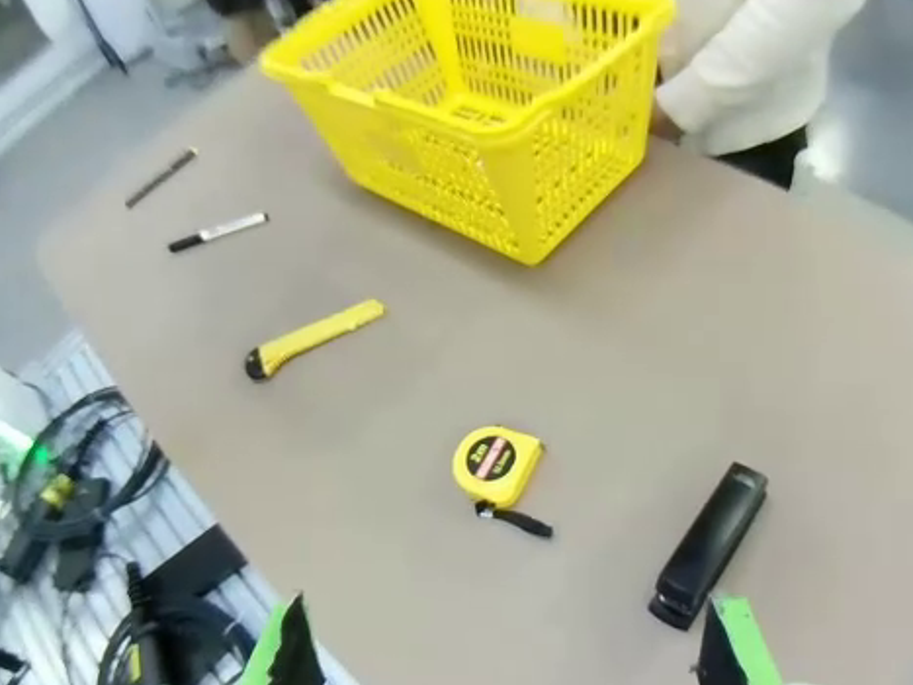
Q: Would it be wrong to call the stapler the larger one compared with the basket at x=472, y=69?
A: yes
Q: Measured horizontally, which side edge of the photo is a shorter distance from the stapler: right or left?
A: right
Q: Is a small cleared corner of the counter enough for the stapler if it's enough for the basket at x=472, y=69?
A: yes
Q: If the robot turns its camera a little to the left, does the stapler move toward the middle of the view?
A: no
